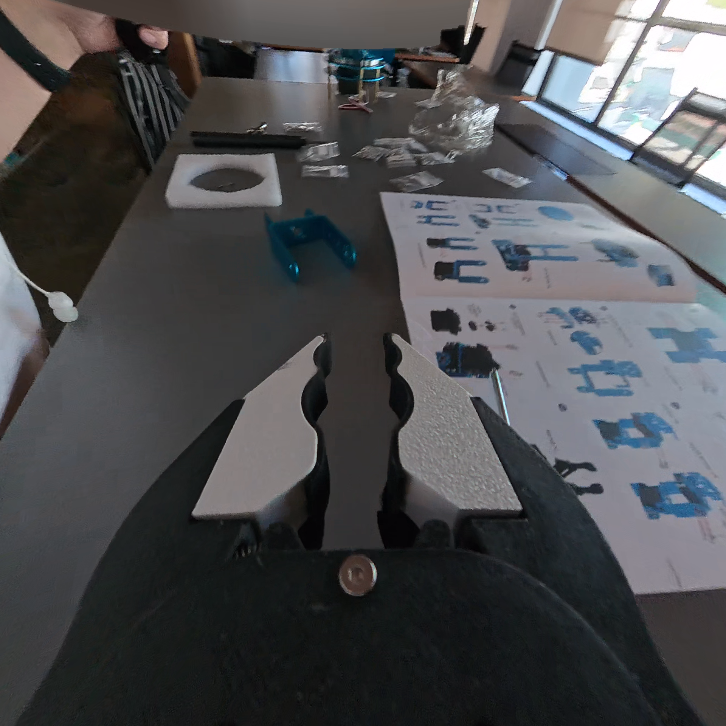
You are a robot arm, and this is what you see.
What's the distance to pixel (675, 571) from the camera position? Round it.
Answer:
About 15 cm.
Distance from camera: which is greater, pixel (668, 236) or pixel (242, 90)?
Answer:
Pixel (242, 90).
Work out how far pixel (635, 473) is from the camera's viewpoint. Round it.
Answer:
About 18 cm.
